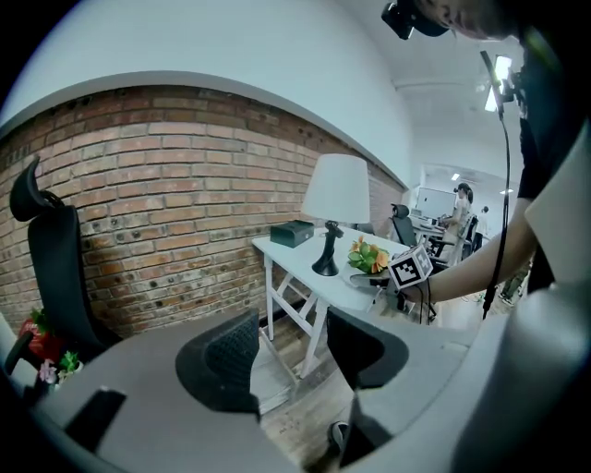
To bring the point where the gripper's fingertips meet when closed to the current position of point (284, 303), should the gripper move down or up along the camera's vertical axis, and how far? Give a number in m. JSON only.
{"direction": "down", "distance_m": 0.270}

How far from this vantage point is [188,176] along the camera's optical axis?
1.545ft

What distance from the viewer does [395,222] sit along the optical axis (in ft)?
4.379

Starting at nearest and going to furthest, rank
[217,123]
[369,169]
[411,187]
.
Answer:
[217,123]
[369,169]
[411,187]

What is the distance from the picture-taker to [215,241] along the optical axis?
0.624 metres

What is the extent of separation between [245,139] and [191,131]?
243 mm

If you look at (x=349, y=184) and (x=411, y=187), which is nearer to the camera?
(x=349, y=184)

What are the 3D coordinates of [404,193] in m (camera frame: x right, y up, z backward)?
(2.615, 1.063, -2.819)

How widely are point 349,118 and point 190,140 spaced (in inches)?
38.24

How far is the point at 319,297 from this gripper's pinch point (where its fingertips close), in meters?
0.344

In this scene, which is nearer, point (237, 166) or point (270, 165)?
point (237, 166)

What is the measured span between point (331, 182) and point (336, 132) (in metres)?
0.754

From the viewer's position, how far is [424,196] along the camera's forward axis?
3.325 metres

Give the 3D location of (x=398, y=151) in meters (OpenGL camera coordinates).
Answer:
(1.466, 1.237, -1.550)

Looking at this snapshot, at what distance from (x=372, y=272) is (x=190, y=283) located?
78.1 cm

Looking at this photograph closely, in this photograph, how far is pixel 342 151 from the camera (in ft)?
3.321

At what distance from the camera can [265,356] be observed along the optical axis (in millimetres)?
512

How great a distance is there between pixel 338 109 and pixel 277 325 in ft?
5.363

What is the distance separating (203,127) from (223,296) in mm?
861

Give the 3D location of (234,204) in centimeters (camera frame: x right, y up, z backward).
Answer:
(-29.7, 15.8, -63.3)

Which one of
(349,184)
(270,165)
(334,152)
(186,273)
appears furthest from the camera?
(334,152)

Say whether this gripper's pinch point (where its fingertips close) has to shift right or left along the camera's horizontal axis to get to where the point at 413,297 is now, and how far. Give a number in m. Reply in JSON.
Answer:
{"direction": "right", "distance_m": 0.277}

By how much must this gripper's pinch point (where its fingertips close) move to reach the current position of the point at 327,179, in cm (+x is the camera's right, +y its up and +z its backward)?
(7.5, 20.5, -23.8)

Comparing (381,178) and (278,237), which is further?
(381,178)

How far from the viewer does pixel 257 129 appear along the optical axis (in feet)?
1.907

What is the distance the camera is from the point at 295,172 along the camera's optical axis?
805 millimetres

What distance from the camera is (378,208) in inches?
73.08
